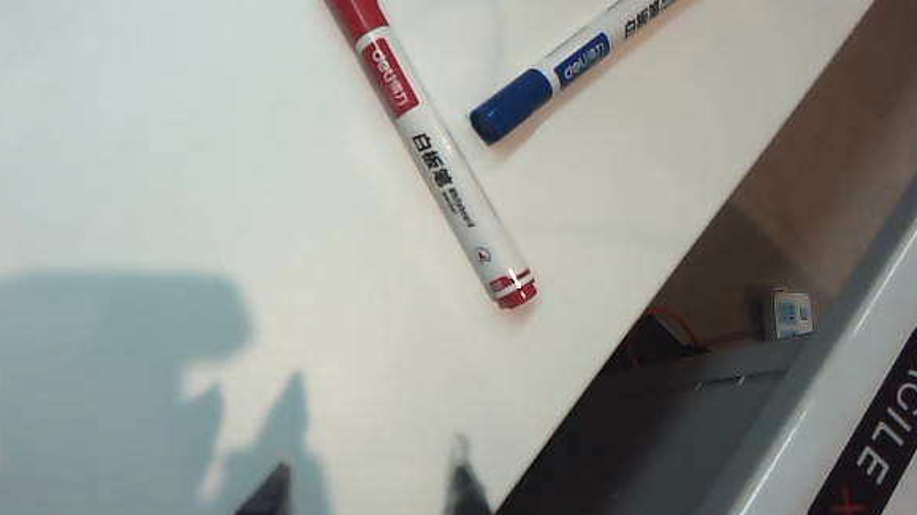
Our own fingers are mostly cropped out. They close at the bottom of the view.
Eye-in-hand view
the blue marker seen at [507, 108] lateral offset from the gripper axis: Right: 3.2 centimetres
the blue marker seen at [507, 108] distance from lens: 26.9 centimetres
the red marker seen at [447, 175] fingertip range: 17.1 centimetres
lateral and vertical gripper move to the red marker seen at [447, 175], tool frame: Right: 1.0 centimetres, down: 3.7 centimetres
